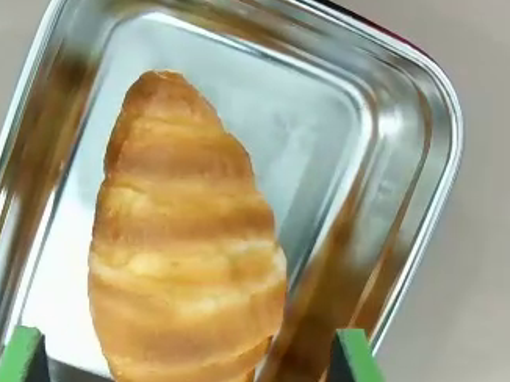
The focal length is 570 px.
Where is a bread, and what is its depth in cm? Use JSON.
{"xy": [186, 263], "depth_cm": 17.0}
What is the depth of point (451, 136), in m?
0.155
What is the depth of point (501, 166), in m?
0.217
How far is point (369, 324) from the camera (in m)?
0.170
